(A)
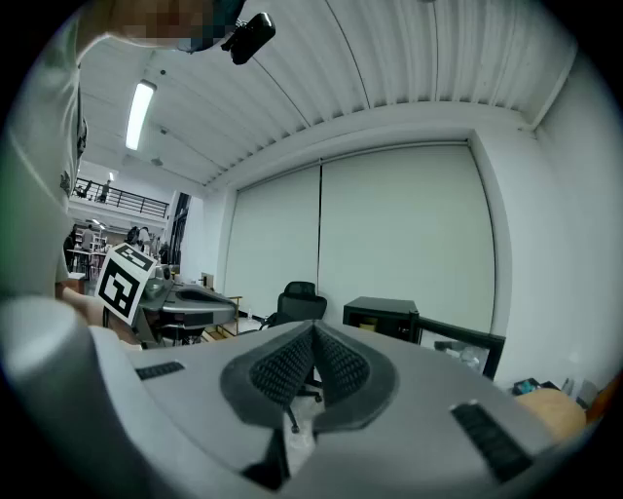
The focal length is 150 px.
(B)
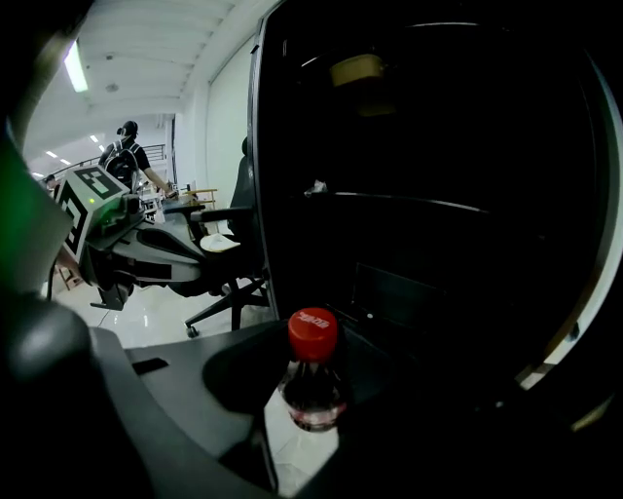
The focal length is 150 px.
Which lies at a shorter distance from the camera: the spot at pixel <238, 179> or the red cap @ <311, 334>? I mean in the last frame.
the red cap @ <311, 334>
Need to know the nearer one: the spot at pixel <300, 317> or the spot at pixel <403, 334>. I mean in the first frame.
the spot at pixel <403, 334>
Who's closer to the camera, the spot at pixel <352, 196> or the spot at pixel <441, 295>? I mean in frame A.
the spot at pixel <441, 295>
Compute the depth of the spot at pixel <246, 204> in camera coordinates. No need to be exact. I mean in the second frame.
approximately 0.8 meters
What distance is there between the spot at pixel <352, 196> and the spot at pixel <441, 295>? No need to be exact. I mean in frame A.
approximately 1.3 meters
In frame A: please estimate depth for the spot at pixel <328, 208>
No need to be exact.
approximately 1.7 meters
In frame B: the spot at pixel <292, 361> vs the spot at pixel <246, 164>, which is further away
the spot at pixel <246, 164>
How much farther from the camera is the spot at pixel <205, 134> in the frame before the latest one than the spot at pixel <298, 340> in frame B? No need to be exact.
1.5 meters
